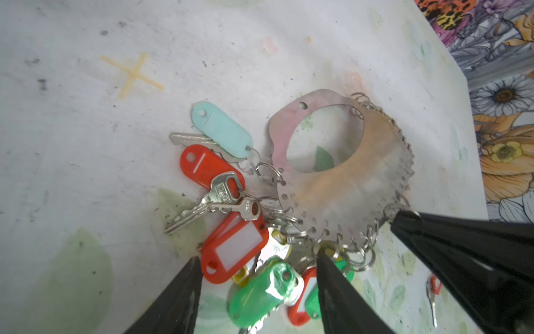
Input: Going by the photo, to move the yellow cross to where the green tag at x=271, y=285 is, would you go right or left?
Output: right
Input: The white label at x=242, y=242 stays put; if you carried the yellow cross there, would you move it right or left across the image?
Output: right
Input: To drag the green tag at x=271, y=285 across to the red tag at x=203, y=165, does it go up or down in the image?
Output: up
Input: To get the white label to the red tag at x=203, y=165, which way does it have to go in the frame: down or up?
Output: up
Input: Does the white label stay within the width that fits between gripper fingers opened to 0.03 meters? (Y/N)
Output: Y
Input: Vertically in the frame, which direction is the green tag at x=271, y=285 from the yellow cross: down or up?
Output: down
